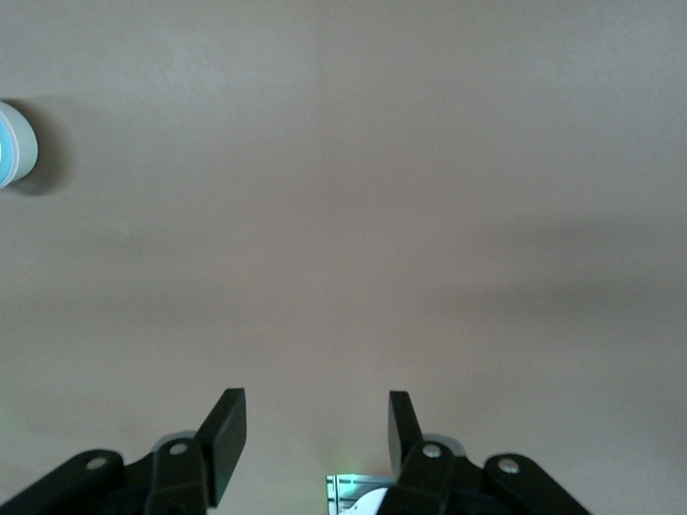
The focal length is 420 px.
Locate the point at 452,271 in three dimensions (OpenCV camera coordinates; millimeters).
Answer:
(137, 17, 538)

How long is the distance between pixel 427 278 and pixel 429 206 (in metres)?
0.095

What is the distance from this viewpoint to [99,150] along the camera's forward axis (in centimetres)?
53.2

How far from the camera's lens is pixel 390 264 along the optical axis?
0.542m

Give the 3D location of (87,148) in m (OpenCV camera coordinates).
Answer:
(-0.334, -0.143, 0.532)

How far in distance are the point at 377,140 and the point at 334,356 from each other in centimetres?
30.1

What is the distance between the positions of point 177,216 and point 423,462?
51.5 centimetres

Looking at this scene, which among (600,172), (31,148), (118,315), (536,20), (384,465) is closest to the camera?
(536,20)

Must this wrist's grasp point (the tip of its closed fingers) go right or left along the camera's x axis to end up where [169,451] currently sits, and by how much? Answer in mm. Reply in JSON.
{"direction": "left", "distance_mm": 37}

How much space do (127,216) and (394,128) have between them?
370 mm

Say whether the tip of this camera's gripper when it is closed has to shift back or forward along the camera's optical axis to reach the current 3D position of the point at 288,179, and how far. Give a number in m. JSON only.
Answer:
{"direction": "forward", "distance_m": 0.357}

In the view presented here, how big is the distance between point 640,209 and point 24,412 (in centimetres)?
94.9

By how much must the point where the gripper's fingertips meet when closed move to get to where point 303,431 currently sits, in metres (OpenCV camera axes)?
(-0.055, 0.205, 0.471)

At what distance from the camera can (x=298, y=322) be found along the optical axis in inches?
22.79

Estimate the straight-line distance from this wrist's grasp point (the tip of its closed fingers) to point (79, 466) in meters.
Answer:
0.083

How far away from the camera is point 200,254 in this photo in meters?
0.562

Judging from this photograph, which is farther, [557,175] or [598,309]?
[598,309]

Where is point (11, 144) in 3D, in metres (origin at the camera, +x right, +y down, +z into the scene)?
(-0.399, -0.137, 0.490)

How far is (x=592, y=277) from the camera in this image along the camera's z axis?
52.3cm

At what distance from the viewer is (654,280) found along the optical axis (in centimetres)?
51.7

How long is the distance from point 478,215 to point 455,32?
208 millimetres

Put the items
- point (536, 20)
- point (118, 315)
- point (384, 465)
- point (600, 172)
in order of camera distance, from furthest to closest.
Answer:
1. point (384, 465)
2. point (118, 315)
3. point (600, 172)
4. point (536, 20)

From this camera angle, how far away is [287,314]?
0.577 m

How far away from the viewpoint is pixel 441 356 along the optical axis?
1.889 feet

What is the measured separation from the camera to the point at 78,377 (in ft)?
2.104

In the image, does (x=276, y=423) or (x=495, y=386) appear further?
(x=276, y=423)

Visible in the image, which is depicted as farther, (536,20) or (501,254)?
(501,254)
